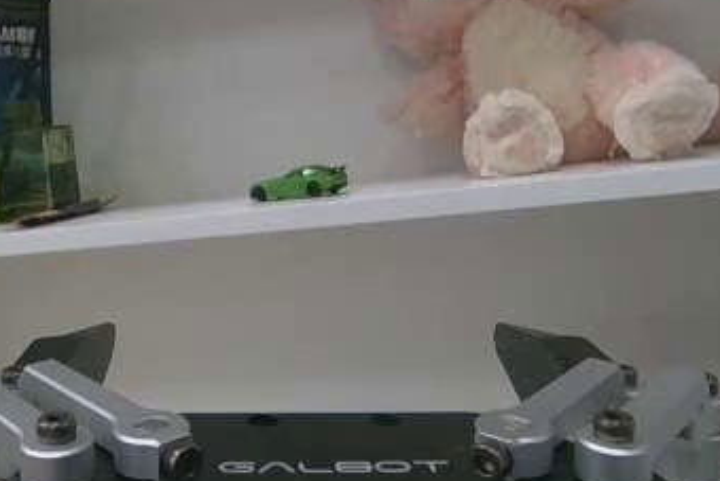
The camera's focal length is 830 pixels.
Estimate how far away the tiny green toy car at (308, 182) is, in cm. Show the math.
True size ≈ 8.1 cm
Edge pixels: (249, 188), (348, 178)
Apparent size = sqrt((348 - 249)^2 + (188 - 178)^2) = 100 px
Distance from the camera = focal length * true size / apparent size = 830 * 8.1 / 100 = 67.2 cm
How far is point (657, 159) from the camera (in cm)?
58.9
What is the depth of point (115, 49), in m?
0.905
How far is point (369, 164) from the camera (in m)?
0.830
